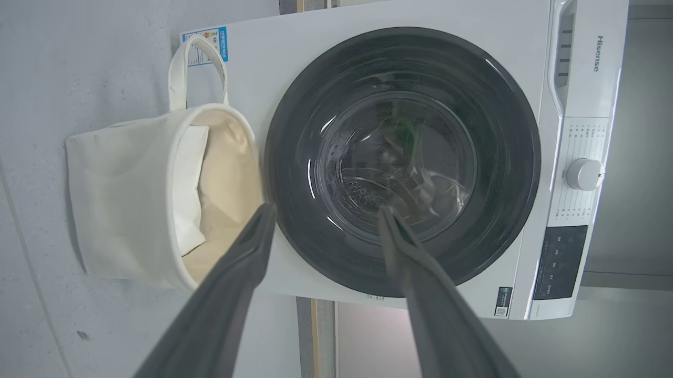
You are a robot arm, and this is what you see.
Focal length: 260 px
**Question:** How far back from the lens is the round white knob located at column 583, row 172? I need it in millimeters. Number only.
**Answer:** 413

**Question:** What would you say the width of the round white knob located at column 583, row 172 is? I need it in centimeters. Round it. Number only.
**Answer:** 5

